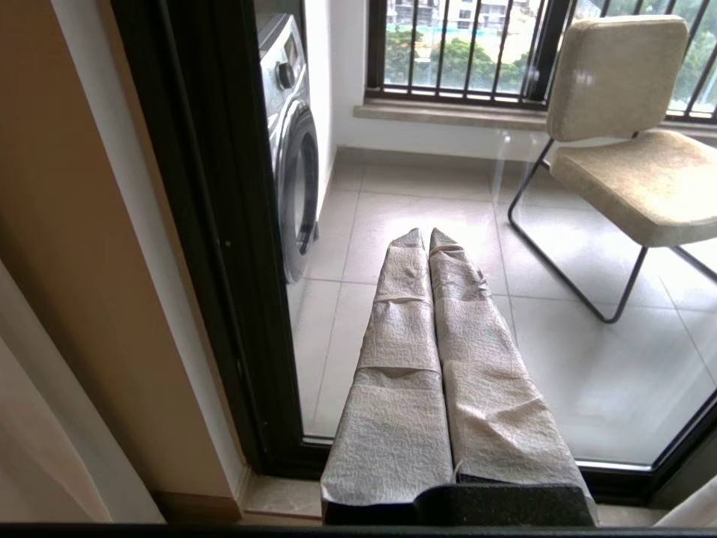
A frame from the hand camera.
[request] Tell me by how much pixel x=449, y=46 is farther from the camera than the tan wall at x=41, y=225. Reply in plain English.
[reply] Around 1.44 meters deeper.
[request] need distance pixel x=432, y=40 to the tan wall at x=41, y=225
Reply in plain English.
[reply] My estimate is 1.81 meters.
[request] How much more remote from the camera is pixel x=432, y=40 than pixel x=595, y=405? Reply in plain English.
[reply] Something like 0.67 meters.
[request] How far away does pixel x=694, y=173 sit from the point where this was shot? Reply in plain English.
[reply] I'd say 1.53 meters.
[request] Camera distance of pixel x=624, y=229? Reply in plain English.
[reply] Estimated at 1.39 meters.
